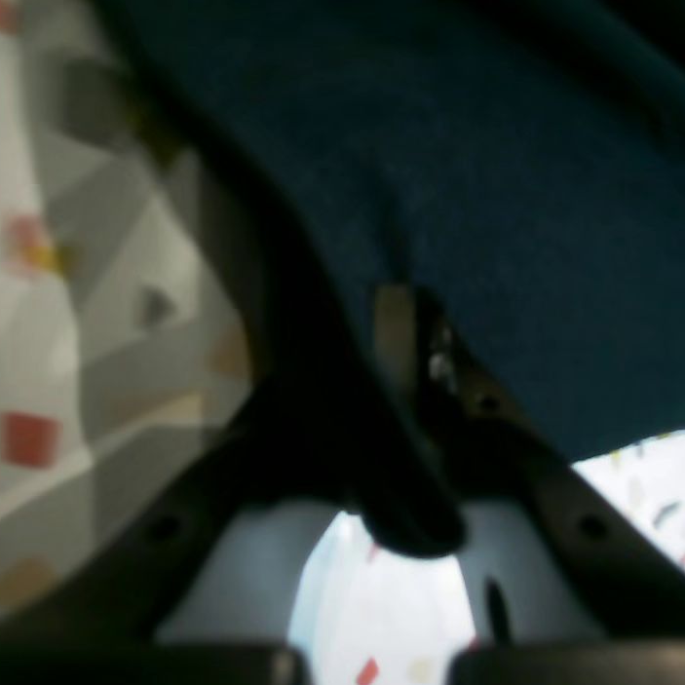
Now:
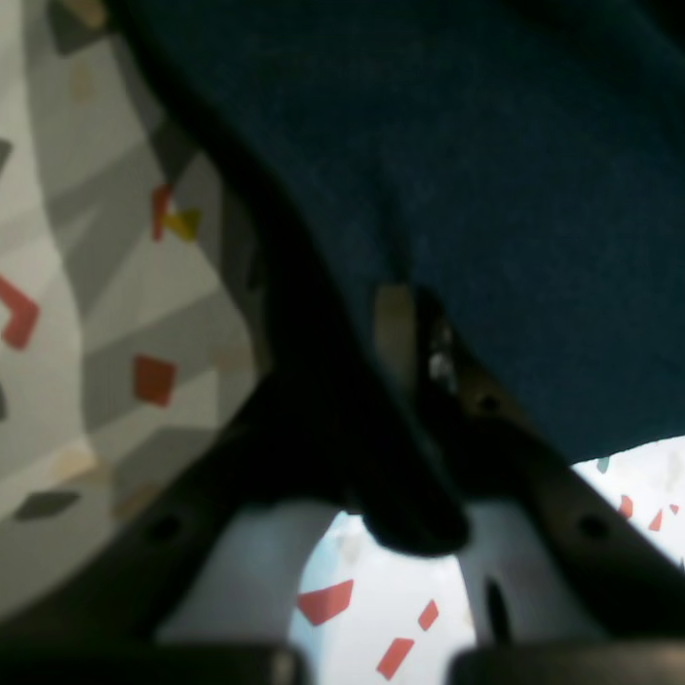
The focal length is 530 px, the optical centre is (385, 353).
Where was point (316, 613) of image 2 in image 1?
hidden
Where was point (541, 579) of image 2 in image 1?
on the gripper
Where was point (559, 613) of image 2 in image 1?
on the gripper
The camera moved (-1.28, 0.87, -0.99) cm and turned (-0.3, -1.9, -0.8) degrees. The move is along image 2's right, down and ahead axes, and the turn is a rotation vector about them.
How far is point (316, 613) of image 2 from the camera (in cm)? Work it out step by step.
In image 1: hidden, so can't triangulate
Depth by eye ≈ 11.4 cm
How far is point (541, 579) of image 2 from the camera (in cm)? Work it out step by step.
In image 1: it moves with the camera, so can't triangulate
Depth by eye ≈ 6.5 cm
